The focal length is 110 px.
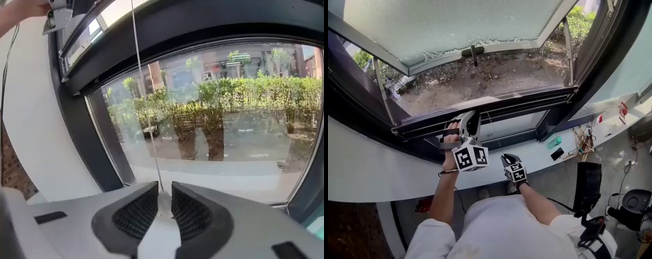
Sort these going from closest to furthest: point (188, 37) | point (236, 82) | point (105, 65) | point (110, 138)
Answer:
point (188, 37) < point (105, 65) < point (236, 82) < point (110, 138)

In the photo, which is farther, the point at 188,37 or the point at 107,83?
the point at 107,83

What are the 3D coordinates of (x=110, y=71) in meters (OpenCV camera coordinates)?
(-0.159, -0.175, 0.284)

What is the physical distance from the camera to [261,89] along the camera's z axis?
0.253 meters

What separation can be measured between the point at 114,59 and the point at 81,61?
0.141 m

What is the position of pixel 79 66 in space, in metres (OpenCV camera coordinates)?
(-0.262, -0.200, 0.261)

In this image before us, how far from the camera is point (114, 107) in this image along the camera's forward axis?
0.531 m

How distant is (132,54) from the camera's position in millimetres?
193

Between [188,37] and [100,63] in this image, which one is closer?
[188,37]

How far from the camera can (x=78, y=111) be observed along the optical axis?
0.411m

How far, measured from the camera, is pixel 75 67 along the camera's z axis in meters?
0.266

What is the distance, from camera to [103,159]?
518mm

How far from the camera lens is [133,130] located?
56.7 cm

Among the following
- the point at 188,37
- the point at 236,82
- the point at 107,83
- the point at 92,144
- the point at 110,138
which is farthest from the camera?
the point at 110,138

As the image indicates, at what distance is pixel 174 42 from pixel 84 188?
2.254ft

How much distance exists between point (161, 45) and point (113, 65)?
0.402 ft

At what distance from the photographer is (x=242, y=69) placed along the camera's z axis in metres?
0.247

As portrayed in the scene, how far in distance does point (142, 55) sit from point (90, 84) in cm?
25.2

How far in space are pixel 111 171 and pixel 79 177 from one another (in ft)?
0.579

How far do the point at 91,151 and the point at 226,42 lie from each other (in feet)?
2.101

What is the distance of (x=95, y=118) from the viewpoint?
482 millimetres

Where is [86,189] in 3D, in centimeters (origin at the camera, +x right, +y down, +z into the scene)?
(-39.2, 31.2, 44.5)

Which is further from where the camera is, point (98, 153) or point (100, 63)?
point (98, 153)
